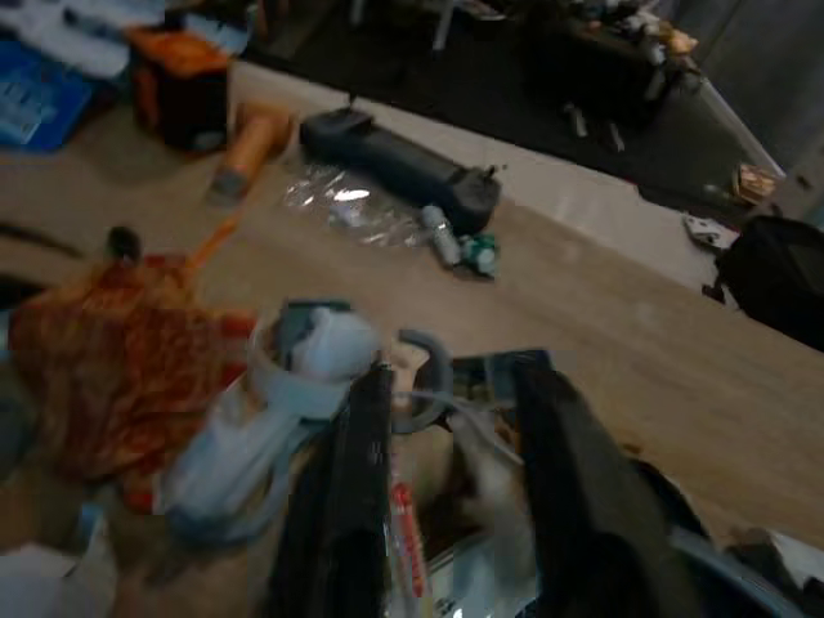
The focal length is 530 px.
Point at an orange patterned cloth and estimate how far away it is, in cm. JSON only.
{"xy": [124, 363], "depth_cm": 24.6}
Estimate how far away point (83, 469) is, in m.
0.247
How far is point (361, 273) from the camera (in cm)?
42.9
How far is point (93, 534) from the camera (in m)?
0.228
